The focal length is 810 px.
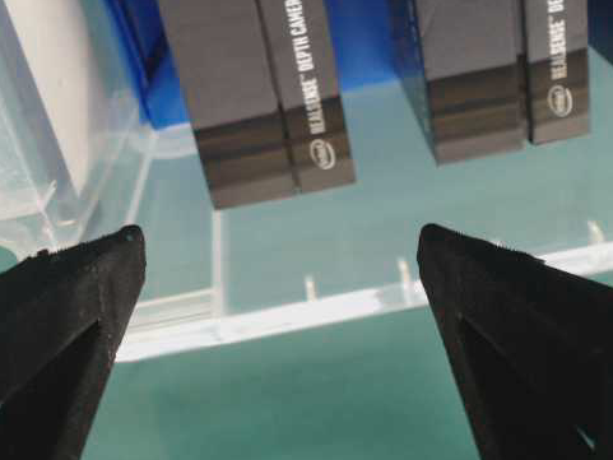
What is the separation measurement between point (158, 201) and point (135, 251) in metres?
0.163

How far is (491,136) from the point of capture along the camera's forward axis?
0.905 feet

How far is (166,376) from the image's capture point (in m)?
0.468

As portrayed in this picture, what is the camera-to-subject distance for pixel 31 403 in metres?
0.131

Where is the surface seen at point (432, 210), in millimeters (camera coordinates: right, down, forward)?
(43, -7, 281)

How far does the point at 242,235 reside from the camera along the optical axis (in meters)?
0.287

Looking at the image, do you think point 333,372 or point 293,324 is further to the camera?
point 333,372

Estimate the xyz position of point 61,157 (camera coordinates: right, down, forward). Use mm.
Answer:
(-76, -23, 248)

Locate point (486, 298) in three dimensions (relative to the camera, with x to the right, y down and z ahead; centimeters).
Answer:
(2.8, 1.1, 12.7)

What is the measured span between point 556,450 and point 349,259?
14.3cm

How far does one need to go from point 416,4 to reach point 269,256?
0.309 ft

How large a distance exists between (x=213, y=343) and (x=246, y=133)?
0.071 m

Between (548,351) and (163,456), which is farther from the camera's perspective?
(163,456)

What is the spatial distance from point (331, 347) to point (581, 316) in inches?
14.27

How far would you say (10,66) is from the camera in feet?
0.721

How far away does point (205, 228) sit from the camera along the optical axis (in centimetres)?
29.4

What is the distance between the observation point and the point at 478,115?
27.2 cm

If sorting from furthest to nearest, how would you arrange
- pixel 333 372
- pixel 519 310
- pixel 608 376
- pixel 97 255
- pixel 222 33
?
pixel 333 372 → pixel 222 33 → pixel 97 255 → pixel 519 310 → pixel 608 376

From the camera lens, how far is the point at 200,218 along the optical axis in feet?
0.990

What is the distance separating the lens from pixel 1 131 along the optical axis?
218 millimetres

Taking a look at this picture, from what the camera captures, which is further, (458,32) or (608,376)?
(458,32)

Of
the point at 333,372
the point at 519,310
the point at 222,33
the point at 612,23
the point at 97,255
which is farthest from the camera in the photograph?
the point at 333,372
